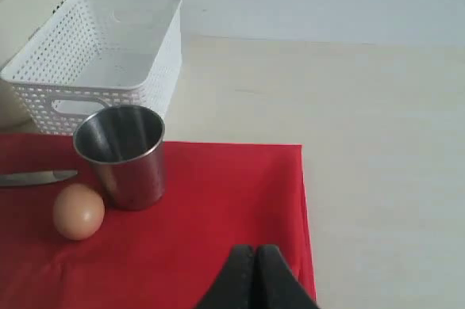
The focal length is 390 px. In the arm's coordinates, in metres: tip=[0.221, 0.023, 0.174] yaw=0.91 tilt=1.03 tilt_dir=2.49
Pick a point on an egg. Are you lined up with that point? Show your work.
Egg: pixel (78, 213)
Spot straight below the gripper: below the picture
Offset right in the picture ≈ -0.148 m
Offset up in the picture ≈ 0.128 m
Picture right, in the arm's axes = (cos(yaw), sin(yaw)) = (cos(0.91), sin(0.91)) = (0.614, 0.790)
Picture up, in the arm's axes = (-sin(yaw), cos(yaw)) = (-0.790, 0.614)
Move = offset right × picture right + offset up × picture up = -0.148 × (0.614, 0.790) + 0.128 × (-0.790, 0.614) = (-0.192, -0.038) m
Target = tip + move = (0.221, 0.023) + (-0.192, -0.038) = (0.029, -0.015) m
Distance to move = √((-0.192)² + (-0.038)²) = 0.196 m
Lined up (within 0.02 m)? 0.196 ≥ 0.02, so no
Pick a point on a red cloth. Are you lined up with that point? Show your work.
Red cloth: pixel (199, 220)
Spot straight below the gripper: below the picture
Offset right in the picture ≈ -0.048 m
Offset up in the picture ≈ 0.142 m
Picture right, in the arm's axes = (cos(yaw), sin(yaw)) = (cos(0.91), sin(0.91)) = (0.614, 0.790)
Picture up, in the arm's axes = (-sin(yaw), cos(yaw)) = (-0.790, 0.614)
Move = offset right × picture right + offset up × picture up = -0.048 × (0.614, 0.790) + 0.142 × (-0.790, 0.614) = (-0.142, 0.049) m
Target = tip + move = (0.221, 0.023) + (-0.142, 0.049) = (0.079, 0.072) m
Distance to move = √((-0.142)² + 0.049²) = 0.150 m
Lined up (within 0.02 m)? 0.150 ≥ 0.02, so no
